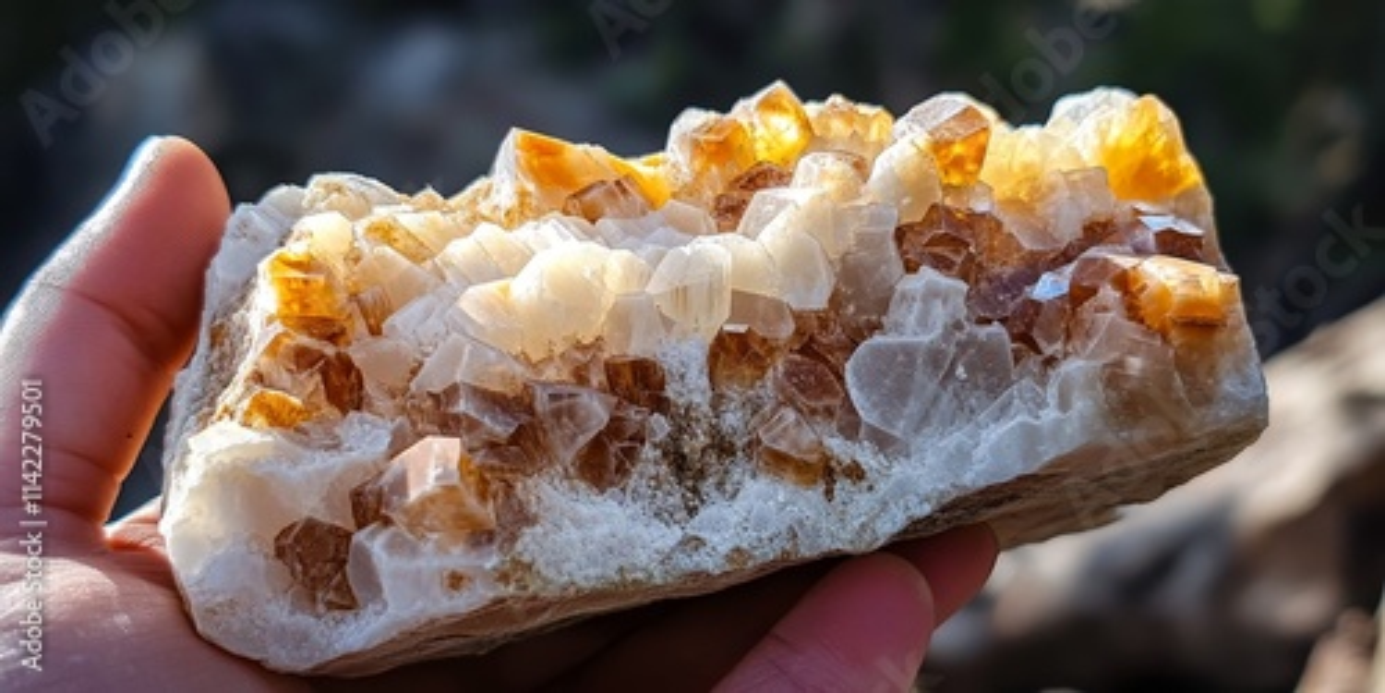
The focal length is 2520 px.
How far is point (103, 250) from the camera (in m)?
0.367
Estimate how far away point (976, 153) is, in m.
0.348
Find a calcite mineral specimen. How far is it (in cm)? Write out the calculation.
Position in the image: (693, 367)
Edges: (170, 467), (1225, 267)
Size in pixels = √((1225 - 170)² + (467 - 267)²) = 1074 px
True size ≈ 14.0 cm
Distance = focal length · true size / size in pixels = 2520 · 14.0 / 1074 = 32.8 cm
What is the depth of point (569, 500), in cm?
32.0
